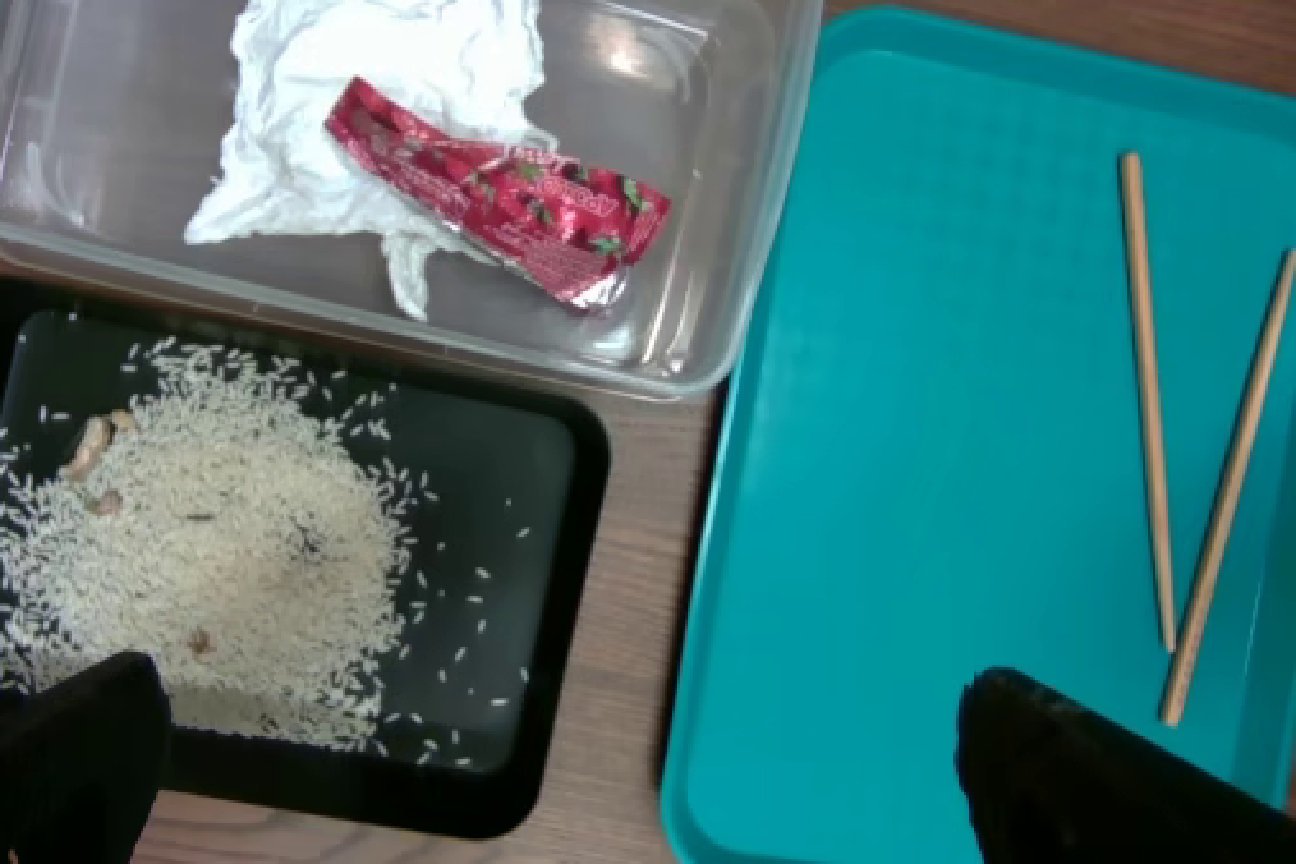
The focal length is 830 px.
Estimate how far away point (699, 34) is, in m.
0.381
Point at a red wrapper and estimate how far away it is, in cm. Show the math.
Pixel: (568, 221)
Edges: (336, 109), (637, 260)
Size in the image = √((637 − 336)² + (260 − 109)²) = 337 px
True size ≈ 13.2 cm
Depth = focal length × true size ÷ size in the image = 830 × 13.2 ÷ 337 = 32.5 cm
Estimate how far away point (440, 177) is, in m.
0.327
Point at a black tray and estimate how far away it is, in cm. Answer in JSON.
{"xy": [509, 446], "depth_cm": 37.5}
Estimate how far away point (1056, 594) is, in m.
0.400
